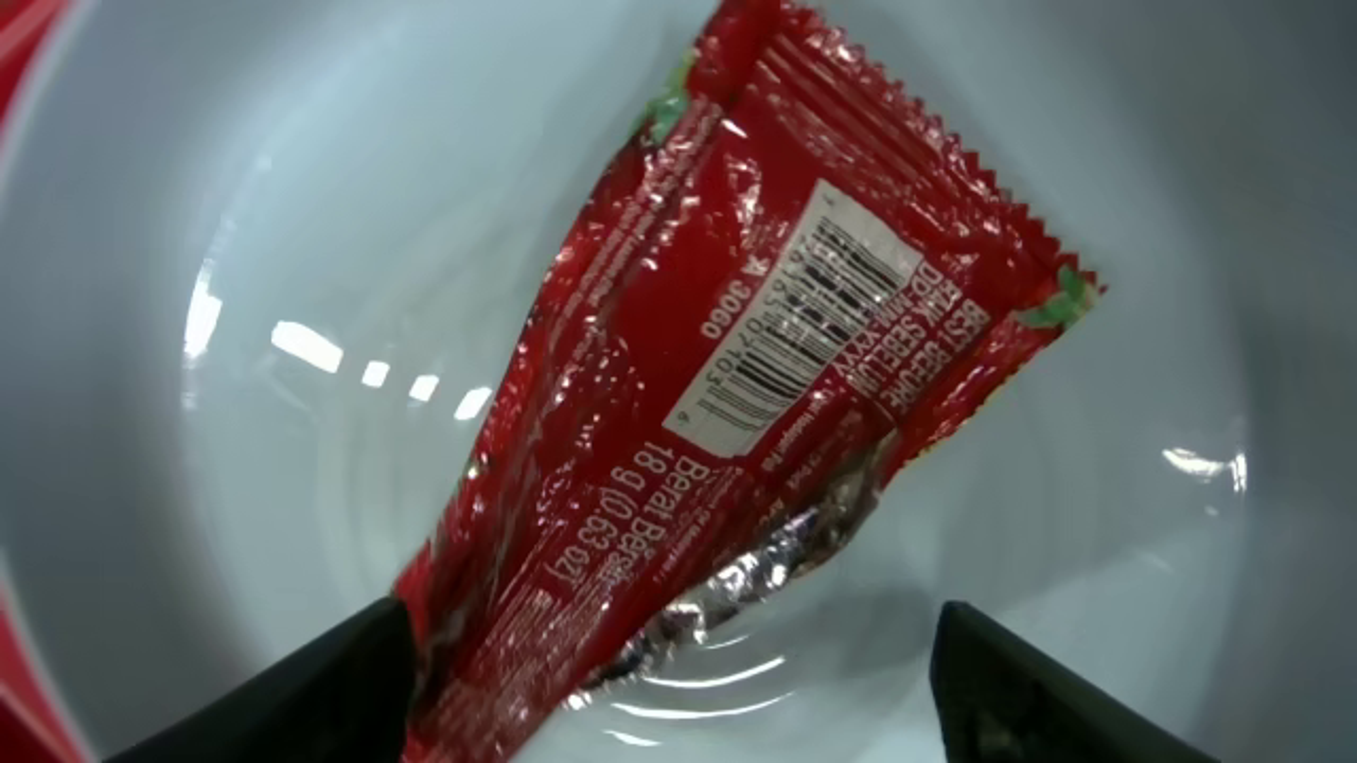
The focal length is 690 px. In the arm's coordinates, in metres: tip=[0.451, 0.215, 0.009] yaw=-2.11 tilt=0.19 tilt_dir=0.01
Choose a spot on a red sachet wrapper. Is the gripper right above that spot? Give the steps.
Red sachet wrapper: at (808, 287)
Spot straight below the gripper: (670, 631)
Gap right in the picture ≈ 0.017 m
Gap up in the picture ≈ 0.048 m
Picture right, in the arm's axes = (cos(yaw), sin(yaw)) = (cos(-2.11), sin(-2.11)) = (-0.513, -0.858)
Picture up, in the arm's axes = (-sin(yaw), cos(yaw)) = (0.858, -0.513)
Move = gap right × picture right + gap up × picture up = 0.017 × (-0.513, -0.858) + 0.048 × (0.858, -0.513) = (0.032, -0.039) m
Goal = tip + move = (0.451, 0.215) + (0.032, -0.039) = (0.483, 0.176) m
Length of the move = √(0.032² + (-0.039)²) = 0.050 m
Lined up (within 0.02 m)? 0.050 ≥ 0.02, so no
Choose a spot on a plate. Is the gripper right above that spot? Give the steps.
Plate: at (300, 170)
Spot straight below the gripper: (670, 631)
Gap right in the picture ≈ -0.046 m
Gap up in the picture ≈ 0.061 m
Picture right, in the arm's axes = (cos(yaw), sin(yaw)) = (cos(-2.11), sin(-2.11)) = (-0.513, -0.858)
Picture up, in the arm's axes = (-sin(yaw), cos(yaw)) = (0.858, -0.513)
Move = gap right × picture right + gap up × picture up = -0.046 × (-0.513, -0.858) + 0.061 × (0.858, -0.513) = (0.076, 0.008) m
Goal = tip + move = (0.451, 0.215) + (0.076, 0.008) = (0.527, 0.223) m
Length of the move = √(0.076² + 0.008²) = 0.076 m
Lined up (within 0.02 m)? 0.076 ≥ 0.02, so no
